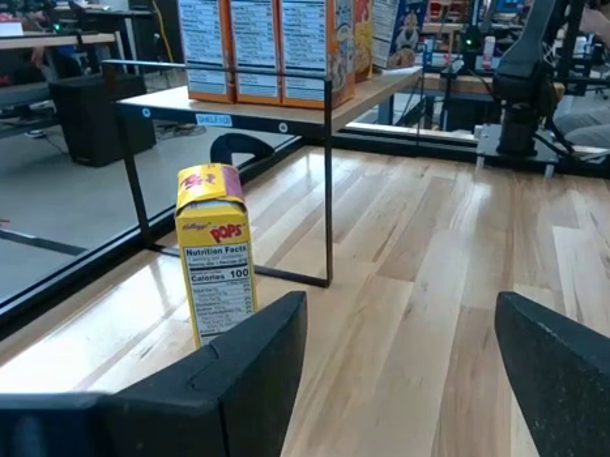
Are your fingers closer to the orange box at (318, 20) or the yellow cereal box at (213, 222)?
the yellow cereal box
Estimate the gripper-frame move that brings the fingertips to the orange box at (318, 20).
4.9 cm to the left, 10.2 cm up, 25.9 cm forward
